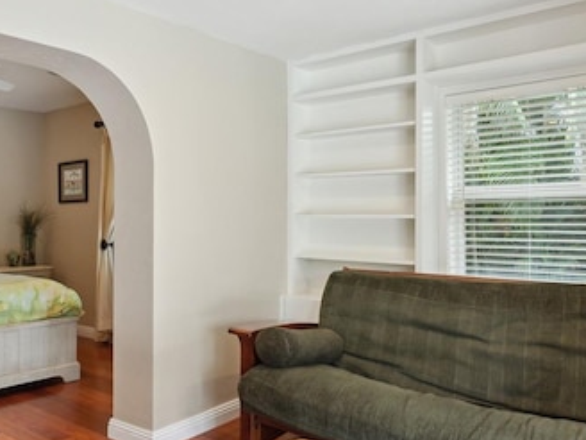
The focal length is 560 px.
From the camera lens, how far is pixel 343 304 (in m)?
3.12

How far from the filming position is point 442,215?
3.64 m

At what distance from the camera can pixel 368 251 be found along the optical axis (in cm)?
392

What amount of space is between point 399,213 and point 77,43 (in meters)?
2.19

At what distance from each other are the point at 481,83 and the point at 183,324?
7.49 ft

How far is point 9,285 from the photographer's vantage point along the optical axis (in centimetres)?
392

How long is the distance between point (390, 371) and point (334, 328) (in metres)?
0.37

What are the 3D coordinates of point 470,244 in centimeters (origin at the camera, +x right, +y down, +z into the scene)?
(106, 14, 363)

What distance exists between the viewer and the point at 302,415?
252 cm

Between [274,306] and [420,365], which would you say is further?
[274,306]

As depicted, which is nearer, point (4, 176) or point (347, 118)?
point (347, 118)

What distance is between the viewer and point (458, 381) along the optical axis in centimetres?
269

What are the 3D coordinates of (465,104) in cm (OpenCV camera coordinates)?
(104, -72, 363)

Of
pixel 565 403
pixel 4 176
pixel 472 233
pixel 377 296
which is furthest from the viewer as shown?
pixel 4 176

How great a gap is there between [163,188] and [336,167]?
145 cm

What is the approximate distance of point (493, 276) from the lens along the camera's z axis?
355cm

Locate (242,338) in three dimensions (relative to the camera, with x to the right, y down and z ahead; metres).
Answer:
(-0.27, 0.60, 2.90)

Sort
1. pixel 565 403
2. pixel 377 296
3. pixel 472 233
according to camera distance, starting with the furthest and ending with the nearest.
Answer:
pixel 472 233
pixel 377 296
pixel 565 403

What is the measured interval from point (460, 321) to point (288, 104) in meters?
2.00

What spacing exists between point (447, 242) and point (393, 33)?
1334 mm

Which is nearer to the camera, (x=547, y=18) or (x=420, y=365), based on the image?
(x=420, y=365)

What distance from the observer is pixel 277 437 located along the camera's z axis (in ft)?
10.2

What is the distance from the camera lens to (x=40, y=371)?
3.99 meters
